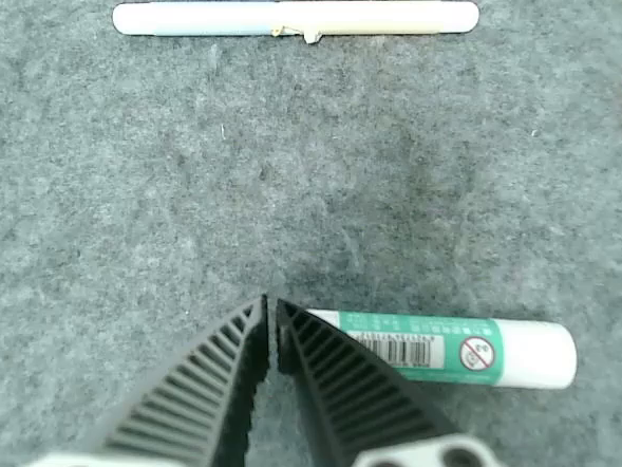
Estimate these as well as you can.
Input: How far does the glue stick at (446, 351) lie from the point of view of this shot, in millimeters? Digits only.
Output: 136
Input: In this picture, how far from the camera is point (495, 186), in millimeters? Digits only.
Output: 173
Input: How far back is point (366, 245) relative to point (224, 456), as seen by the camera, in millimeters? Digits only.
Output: 82
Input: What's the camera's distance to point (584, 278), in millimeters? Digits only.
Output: 164
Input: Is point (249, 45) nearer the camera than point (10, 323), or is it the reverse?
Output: point (10, 323)
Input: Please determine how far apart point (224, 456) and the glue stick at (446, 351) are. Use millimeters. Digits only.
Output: 76
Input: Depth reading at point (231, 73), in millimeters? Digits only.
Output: 183
